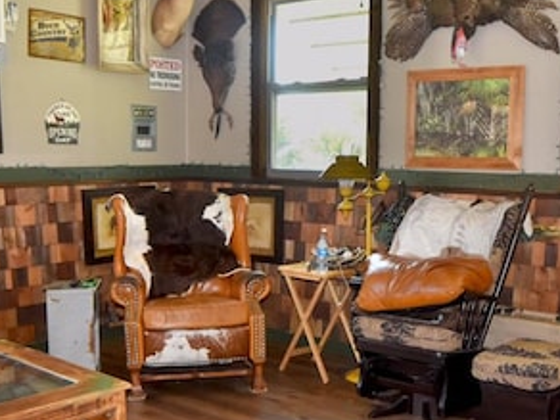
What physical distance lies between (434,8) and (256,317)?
76.3 inches

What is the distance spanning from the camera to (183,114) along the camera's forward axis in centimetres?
587

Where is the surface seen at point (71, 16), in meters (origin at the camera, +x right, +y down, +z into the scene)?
(-1.27, -1.18, 5.13)

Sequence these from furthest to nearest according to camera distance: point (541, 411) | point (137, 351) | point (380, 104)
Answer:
1. point (380, 104)
2. point (137, 351)
3. point (541, 411)

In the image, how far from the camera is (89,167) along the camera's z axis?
208 inches

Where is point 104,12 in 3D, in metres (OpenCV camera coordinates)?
(-1.11, -1.24, 5.29)

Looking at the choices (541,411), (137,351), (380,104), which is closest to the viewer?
(541,411)

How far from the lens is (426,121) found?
15.3ft

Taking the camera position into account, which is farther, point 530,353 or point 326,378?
point 326,378

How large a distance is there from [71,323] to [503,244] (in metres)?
2.40

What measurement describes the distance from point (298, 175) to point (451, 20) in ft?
4.68

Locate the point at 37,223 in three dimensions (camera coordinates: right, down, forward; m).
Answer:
(-1.46, 0.08, 4.95)

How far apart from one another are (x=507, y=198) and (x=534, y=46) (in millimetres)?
775

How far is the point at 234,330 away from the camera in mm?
4215

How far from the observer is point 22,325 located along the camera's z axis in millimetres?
4935

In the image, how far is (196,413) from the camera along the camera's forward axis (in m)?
3.93

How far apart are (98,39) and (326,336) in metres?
2.37

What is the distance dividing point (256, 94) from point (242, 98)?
0.12m

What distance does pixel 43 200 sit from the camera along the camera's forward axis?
196 inches

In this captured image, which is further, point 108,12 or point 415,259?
point 108,12

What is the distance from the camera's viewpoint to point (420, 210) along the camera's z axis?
14.0ft

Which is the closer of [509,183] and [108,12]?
[509,183]

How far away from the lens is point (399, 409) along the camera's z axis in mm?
3958
